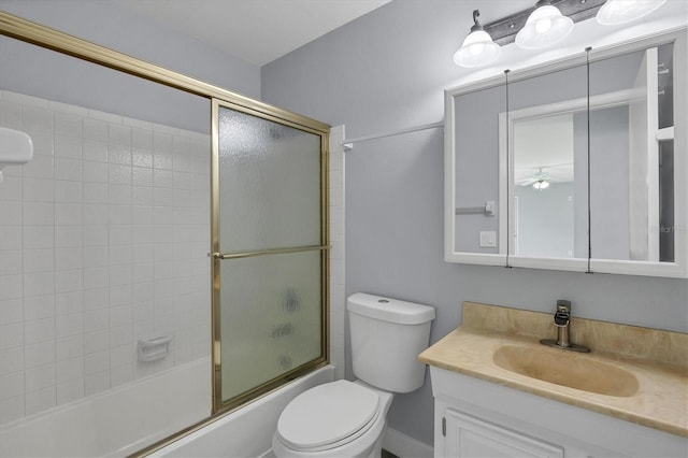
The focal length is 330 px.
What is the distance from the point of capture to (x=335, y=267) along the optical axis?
2078mm

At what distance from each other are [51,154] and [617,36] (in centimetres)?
259

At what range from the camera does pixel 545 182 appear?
127 cm

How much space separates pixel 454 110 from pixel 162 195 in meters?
1.85

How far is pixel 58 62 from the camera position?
1.70m

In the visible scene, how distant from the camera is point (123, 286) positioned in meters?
1.96

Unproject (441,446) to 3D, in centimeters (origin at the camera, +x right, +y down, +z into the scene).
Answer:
(35, 79, 118)

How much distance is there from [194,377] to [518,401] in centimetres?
206

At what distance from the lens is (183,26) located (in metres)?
2.08

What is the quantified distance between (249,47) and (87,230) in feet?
5.23

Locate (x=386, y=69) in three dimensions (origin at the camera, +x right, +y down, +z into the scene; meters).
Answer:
(0.24, -0.90, 1.84)

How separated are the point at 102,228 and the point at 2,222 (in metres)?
0.40

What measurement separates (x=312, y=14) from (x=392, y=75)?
0.64 meters

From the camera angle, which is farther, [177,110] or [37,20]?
[177,110]

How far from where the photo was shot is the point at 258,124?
1702 mm

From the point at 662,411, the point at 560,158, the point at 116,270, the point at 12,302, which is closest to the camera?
the point at 662,411

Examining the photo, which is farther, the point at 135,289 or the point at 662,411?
the point at 135,289

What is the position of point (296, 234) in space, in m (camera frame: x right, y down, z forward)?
(-0.28, 0.04, 1.93)

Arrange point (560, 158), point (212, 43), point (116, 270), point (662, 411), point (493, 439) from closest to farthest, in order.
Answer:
1. point (662, 411)
2. point (493, 439)
3. point (560, 158)
4. point (116, 270)
5. point (212, 43)

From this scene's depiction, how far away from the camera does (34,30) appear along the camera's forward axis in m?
1.04

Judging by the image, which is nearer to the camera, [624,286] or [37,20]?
[624,286]

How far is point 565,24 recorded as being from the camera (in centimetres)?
122

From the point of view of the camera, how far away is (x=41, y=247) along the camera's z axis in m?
1.67
